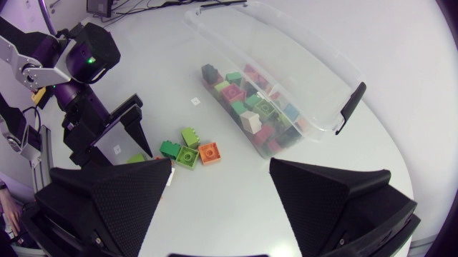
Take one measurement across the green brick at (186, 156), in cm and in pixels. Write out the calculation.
Real span ~ 3.3 cm
Opposite edges: (178, 154), (196, 160)
Span in pixels = sqrt((196 - 178)**2 + (160 - 154)**2) = 19 px
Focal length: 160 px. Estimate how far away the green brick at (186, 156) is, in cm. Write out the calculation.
Distance = focal length * real span / span in pixels = 160 * 3.3 / 19 = 27.8 cm
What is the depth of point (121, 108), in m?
0.202
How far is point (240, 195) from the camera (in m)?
0.256
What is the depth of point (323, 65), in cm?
24.0
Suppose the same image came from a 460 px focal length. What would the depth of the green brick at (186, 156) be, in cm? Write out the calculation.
Distance = focal length * real span / span in pixels = 460 * 3.3 / 19 = 79.9 cm
